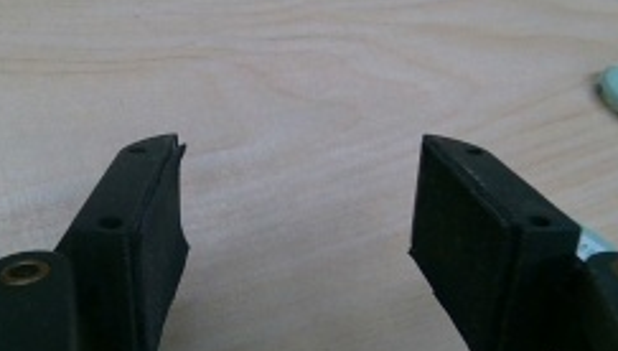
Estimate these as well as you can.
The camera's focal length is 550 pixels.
I'm trying to figure out if the surface at (95,281) or the surface at (525,62) is closer to the camera. Which? Reply in plain English. The surface at (95,281) is the nearer one.
The surface at (120,255) is how far from the camera (centimetres)? No need to be exact. Reply in plain English. I'd say 7 cm.
Tell me how far into the scene the surface at (405,311) sits, measured from the camera. (in centimetres) No need to be exact. Reply in plain English. It's roughly 13 cm from the lens.
Estimate depth: the surface at (400,212). (in centimetres) No need to be exact. Reply in plain English. 14 cm, roughly.
Please report the distance between the lens and the surface at (392,265). (in centimetres) No need to be exact. Reply in plain English. Maybe 13 cm.
Give me the depth of the surface at (438,314). (in centimetres) No need to be exact. Reply in plain English. Roughly 13 cm.
